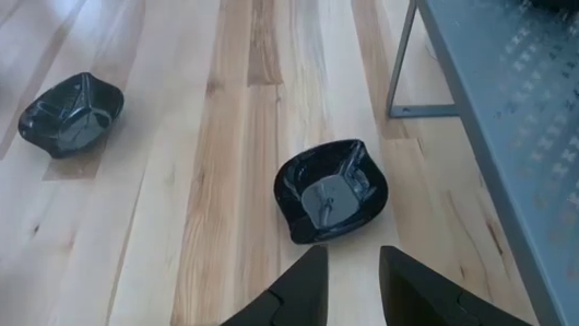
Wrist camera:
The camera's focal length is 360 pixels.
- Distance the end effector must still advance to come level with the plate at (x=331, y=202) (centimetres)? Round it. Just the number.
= 18
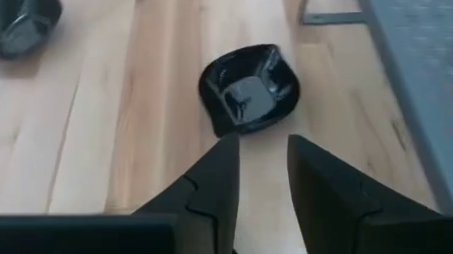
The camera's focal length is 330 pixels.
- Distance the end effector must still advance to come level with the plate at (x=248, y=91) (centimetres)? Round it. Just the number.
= 20
